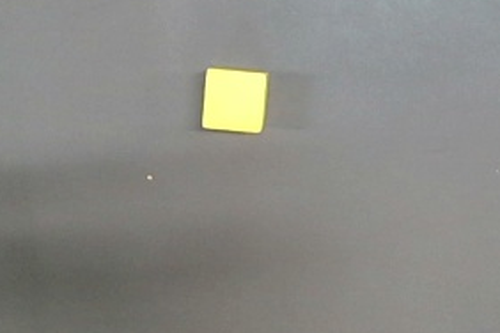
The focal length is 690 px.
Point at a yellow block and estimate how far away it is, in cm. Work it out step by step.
Pixel: (234, 107)
Edge pixels: (233, 130), (237, 69)
Size in pixels = √((237 − 233)² + (130 − 69)²) = 61 px
Real size ≈ 4.8 cm
Distance = focal length × real size ÷ size in pixels = 690 × 4.8 ÷ 61 = 54.3 cm
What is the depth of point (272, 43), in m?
0.60
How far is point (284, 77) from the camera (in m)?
0.61
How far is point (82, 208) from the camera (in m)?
0.62
